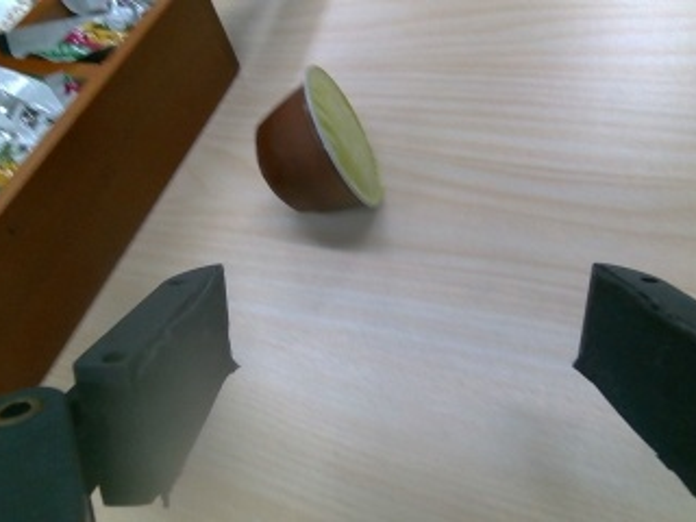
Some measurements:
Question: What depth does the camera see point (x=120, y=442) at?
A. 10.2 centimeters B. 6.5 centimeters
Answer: B

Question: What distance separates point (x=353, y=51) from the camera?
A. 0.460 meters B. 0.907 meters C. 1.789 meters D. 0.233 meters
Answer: D

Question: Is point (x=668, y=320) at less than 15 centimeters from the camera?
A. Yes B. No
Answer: A

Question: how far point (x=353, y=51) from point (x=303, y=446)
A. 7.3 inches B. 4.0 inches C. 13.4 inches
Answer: A

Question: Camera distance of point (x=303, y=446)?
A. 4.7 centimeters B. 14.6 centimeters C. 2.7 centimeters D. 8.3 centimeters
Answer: B

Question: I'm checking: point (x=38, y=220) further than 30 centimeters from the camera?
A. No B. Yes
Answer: A

